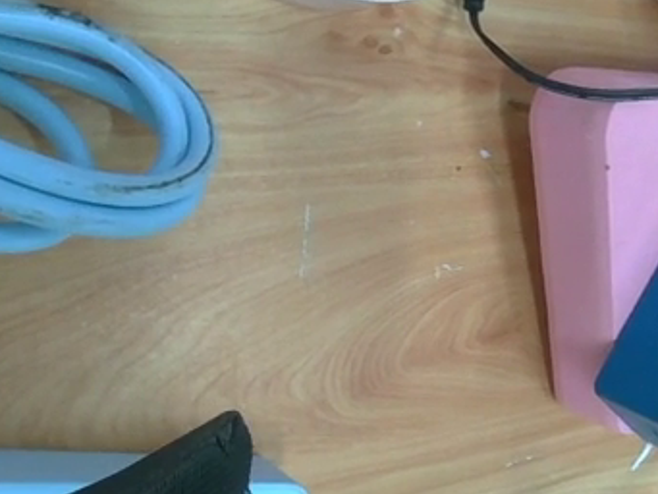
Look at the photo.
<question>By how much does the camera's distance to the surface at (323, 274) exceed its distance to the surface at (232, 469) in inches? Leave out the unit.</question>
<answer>5</answer>
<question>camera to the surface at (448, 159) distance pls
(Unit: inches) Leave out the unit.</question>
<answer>11</answer>
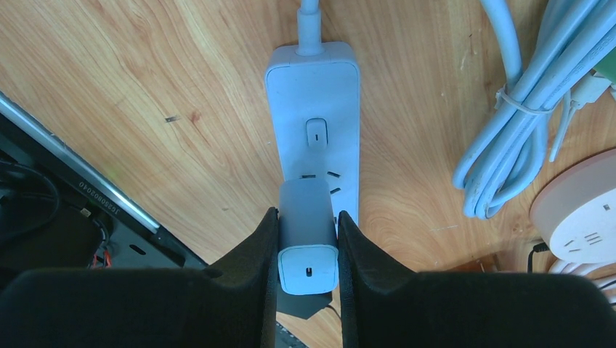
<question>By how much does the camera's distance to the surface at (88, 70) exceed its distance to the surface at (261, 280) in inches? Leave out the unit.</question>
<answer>4</answer>
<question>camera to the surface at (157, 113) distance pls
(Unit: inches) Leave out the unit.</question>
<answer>7</answer>
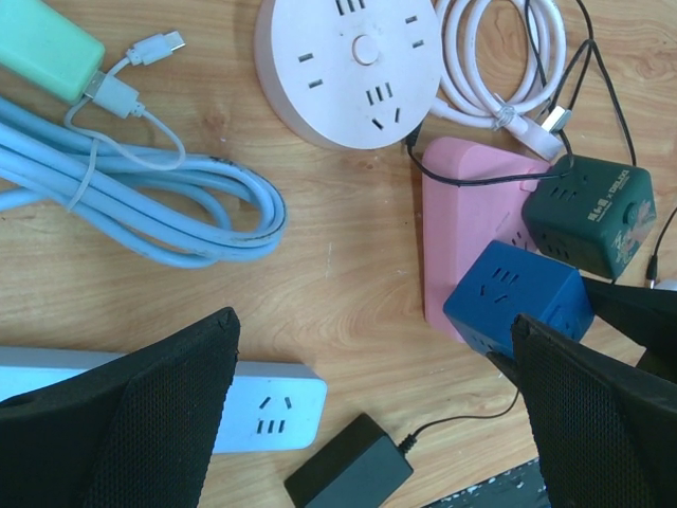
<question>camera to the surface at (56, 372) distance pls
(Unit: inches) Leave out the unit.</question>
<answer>8</answer>
